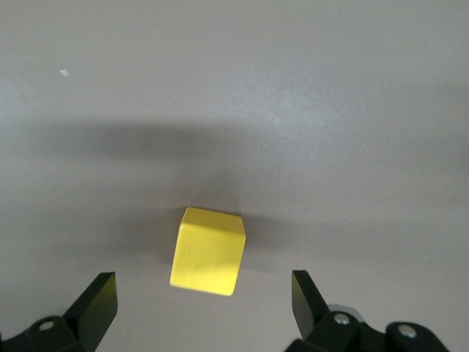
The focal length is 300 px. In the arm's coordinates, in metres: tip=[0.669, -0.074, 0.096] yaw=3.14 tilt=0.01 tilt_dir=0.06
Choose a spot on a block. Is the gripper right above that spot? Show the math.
Block: pixel (207, 251)
Spot straight below the gripper: (209, 239)
Gap right in the image ≈ -0.001 m
Gap up in the image ≈ -0.009 m
Image right, in the arm's axes = (cos(yaw), sin(yaw)) = (cos(3.14), sin(3.14)) = (-1.000, 0.002)
Image up, in the arm's axes = (-sin(yaw), cos(yaw)) = (-0.002, -1.000)
Move = gap right × image right + gap up × image up = -0.001 × (-1.000, 0.002) + (-0.009) × (-0.002, -1.000) = (0.001, 0.009) m
Goal = tip + move = (0.669, -0.074) + (0.001, 0.009) = (0.670, -0.065) m
Distance to move = √(0.001² + 0.009²) = 0.009 m
Lined up (within 0.02 m)? 0.009 < 0.02, so yes
